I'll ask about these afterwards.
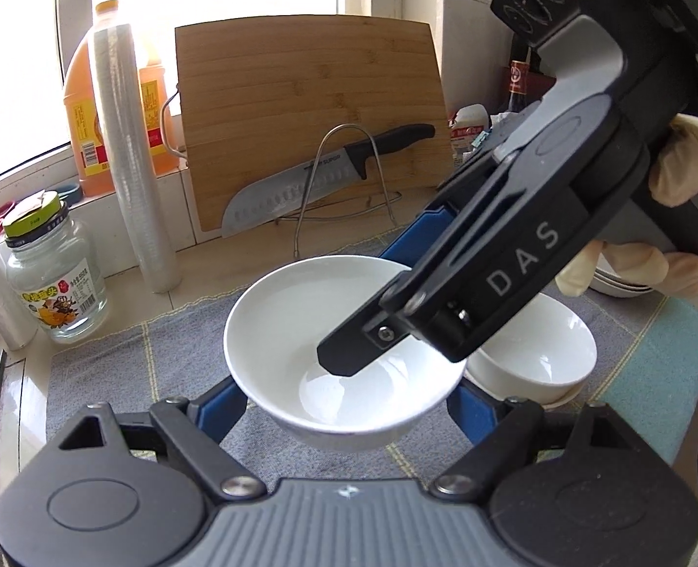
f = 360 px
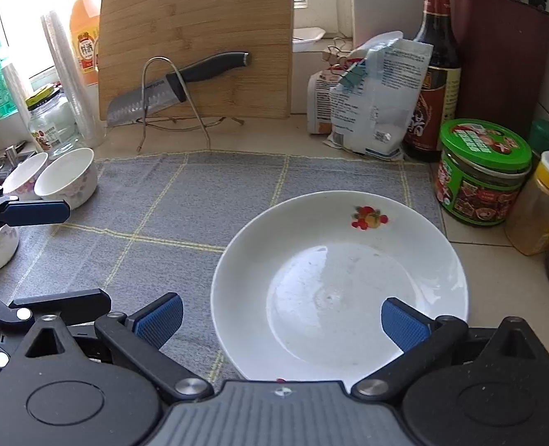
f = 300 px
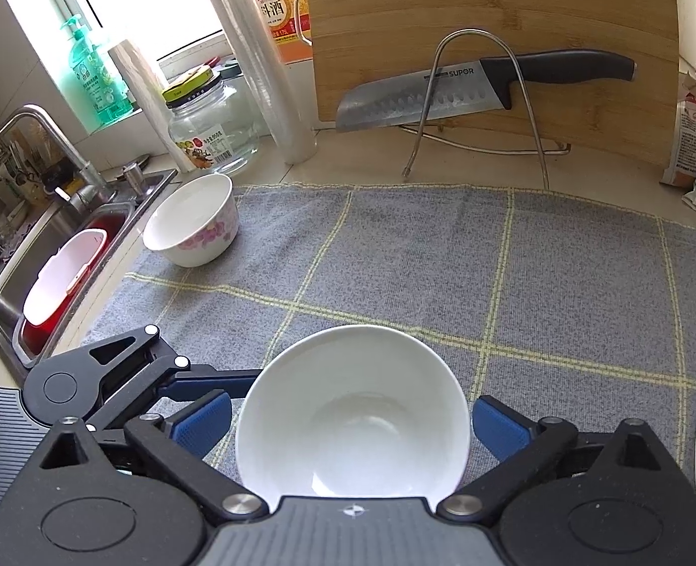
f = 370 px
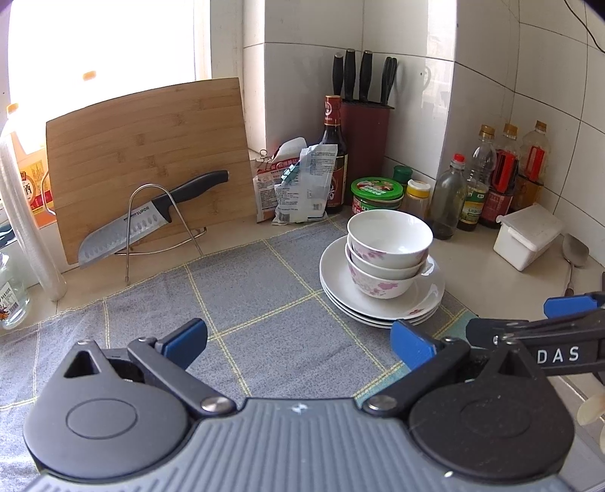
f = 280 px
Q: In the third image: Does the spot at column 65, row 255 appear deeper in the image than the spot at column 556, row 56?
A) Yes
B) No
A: A
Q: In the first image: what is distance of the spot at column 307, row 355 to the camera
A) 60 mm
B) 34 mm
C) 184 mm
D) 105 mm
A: C
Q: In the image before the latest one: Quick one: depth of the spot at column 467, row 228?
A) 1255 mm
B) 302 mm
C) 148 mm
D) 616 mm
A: B
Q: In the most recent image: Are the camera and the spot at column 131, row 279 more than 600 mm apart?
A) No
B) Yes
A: A
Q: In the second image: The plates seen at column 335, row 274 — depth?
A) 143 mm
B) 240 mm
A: B
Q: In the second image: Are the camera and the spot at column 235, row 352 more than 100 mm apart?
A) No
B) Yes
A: B
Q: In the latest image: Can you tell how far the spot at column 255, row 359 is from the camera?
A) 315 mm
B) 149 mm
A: A
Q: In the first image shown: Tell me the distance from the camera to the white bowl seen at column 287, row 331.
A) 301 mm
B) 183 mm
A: B
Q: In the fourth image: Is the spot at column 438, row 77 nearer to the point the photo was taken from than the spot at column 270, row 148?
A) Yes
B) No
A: A
